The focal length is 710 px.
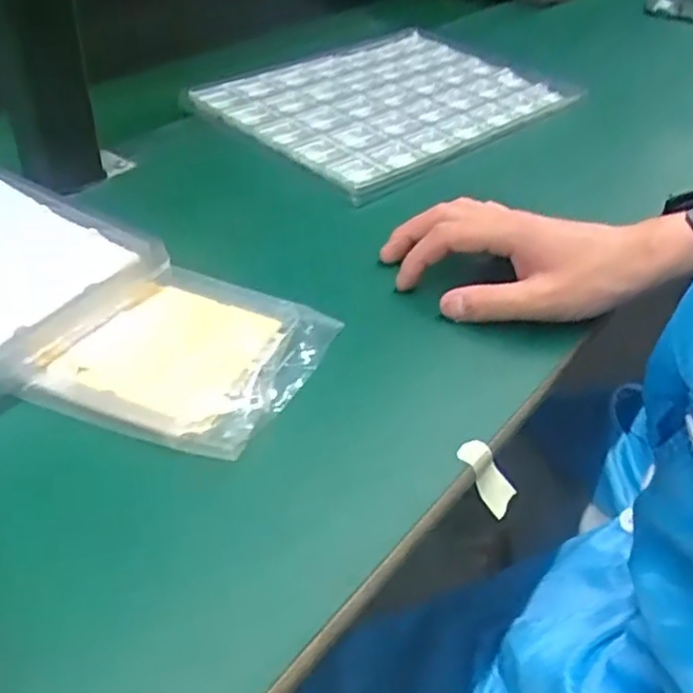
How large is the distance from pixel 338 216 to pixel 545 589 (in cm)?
33.2

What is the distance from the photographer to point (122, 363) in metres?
0.366

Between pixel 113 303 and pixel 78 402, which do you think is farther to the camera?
pixel 113 303

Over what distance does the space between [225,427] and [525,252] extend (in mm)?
198

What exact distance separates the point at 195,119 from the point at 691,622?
519 mm

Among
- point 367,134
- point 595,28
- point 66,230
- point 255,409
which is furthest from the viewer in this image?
point 595,28

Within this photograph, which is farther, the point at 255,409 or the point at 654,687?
the point at 654,687

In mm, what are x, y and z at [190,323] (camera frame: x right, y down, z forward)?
(-87, -13, 394)

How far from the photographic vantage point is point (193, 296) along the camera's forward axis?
0.408m

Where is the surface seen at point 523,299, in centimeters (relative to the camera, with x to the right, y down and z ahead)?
(9.9, -2.6, 39.8)

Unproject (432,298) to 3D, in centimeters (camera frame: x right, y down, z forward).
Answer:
(5.2, -2.9, 43.5)

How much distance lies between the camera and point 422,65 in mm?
724

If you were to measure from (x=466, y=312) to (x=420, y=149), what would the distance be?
8.74 inches

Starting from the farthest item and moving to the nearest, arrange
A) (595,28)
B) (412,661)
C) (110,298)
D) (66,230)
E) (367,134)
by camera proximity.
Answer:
(595,28), (367,134), (412,661), (66,230), (110,298)

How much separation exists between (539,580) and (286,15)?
3.268 ft

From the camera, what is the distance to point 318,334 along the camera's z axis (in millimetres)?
395

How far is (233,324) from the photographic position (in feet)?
1.305

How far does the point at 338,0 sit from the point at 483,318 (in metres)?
1.013

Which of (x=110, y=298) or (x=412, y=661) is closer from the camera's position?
(x=110, y=298)

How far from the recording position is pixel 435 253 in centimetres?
42.4

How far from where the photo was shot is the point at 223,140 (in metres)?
0.603

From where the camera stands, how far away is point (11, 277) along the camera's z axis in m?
0.432

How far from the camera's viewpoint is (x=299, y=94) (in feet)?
2.141
